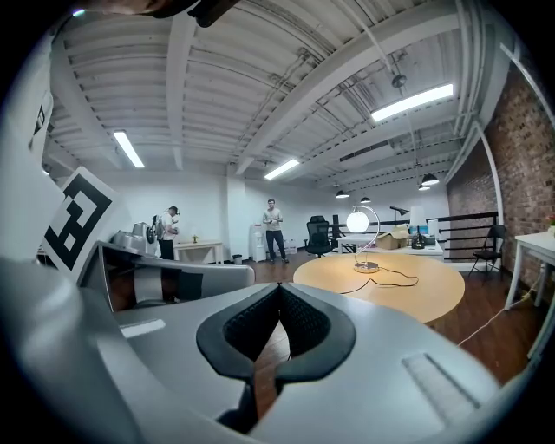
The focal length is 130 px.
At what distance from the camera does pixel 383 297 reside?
386 millimetres

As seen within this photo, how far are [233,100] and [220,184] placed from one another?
2.462 m

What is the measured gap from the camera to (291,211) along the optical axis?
16.361 feet

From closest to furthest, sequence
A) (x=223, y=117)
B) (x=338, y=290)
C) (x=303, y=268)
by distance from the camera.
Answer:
(x=338, y=290), (x=303, y=268), (x=223, y=117)

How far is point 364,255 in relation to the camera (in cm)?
102.6

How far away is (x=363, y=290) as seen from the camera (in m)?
0.482

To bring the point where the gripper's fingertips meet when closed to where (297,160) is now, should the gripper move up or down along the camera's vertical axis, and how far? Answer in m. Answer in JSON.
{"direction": "up", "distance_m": 1.272}

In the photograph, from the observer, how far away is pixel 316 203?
579.4cm

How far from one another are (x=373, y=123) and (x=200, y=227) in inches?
189.57

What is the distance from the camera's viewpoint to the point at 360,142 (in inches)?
95.52

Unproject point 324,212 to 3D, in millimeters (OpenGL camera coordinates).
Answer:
(2165, 304, -5987)

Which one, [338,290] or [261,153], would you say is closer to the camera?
[338,290]

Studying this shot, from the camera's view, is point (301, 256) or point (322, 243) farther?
point (301, 256)

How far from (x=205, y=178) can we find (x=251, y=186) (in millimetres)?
1434

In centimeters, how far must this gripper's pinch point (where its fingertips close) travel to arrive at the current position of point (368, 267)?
81.0

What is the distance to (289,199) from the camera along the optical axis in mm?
4955

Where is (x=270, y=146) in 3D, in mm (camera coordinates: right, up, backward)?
(-198, 1791, -2991)

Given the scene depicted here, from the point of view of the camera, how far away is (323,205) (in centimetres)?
603.9

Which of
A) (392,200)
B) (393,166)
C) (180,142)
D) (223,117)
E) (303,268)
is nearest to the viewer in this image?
(303,268)

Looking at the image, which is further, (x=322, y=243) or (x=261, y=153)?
(x=261, y=153)

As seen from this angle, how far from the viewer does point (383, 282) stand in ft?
1.650

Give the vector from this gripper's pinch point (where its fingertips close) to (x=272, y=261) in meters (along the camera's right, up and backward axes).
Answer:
(-0.173, -1.183, -3.535)

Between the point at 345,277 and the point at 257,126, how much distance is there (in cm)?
277.9

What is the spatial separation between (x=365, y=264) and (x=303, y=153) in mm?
3465

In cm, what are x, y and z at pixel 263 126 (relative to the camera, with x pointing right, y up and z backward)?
(-29.8, 174.2, -215.9)

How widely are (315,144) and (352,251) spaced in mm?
4534

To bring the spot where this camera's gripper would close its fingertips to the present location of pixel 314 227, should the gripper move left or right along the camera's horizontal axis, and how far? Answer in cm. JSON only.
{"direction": "right", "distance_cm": 81.8}
